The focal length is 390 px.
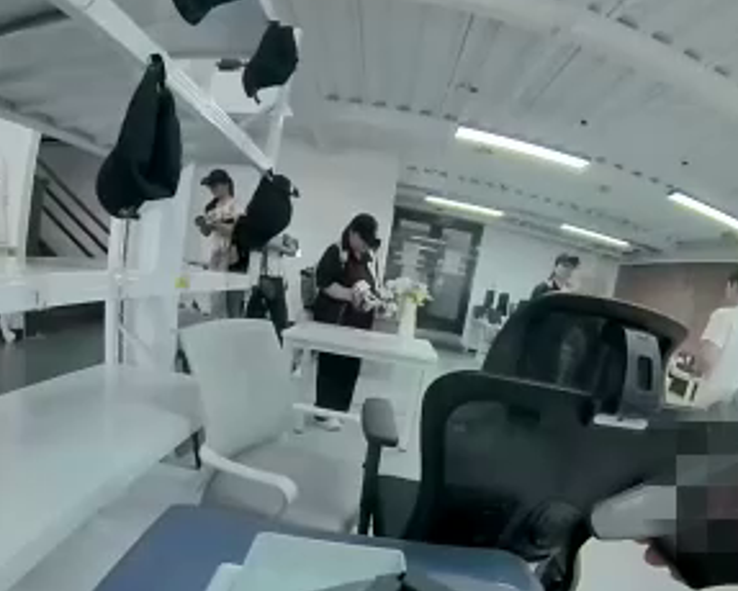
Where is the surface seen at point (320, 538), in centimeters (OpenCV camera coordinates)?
(-8.3, 38.3, 53.7)

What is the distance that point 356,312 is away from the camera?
2.647 m

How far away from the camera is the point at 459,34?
100.70 inches

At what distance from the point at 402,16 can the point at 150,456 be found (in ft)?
9.663

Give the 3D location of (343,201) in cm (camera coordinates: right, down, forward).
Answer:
(-32.0, -117.2, 487.9)

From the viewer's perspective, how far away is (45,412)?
84.5 cm

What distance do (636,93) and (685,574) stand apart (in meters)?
3.445

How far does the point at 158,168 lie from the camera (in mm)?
649

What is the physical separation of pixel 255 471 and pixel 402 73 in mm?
3365

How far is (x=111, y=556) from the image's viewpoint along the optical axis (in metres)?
0.523

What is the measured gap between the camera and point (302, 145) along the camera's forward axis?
16.007ft

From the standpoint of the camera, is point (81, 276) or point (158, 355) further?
point (158, 355)

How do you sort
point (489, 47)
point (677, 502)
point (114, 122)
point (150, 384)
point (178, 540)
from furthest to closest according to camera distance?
1. point (489, 47)
2. point (150, 384)
3. point (114, 122)
4. point (178, 540)
5. point (677, 502)

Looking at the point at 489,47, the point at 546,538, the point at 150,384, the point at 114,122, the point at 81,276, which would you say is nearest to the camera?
the point at 81,276

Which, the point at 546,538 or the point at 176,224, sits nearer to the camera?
the point at 546,538

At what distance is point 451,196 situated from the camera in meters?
5.026

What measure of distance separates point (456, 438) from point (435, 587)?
490mm

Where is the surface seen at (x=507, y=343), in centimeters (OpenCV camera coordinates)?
(20.6, 6.7, 55.2)

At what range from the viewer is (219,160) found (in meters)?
1.385

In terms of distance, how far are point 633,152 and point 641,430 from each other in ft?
13.010

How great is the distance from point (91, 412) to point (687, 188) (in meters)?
5.252

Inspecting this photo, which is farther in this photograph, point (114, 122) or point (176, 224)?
point (176, 224)

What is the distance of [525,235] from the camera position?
496.9 cm
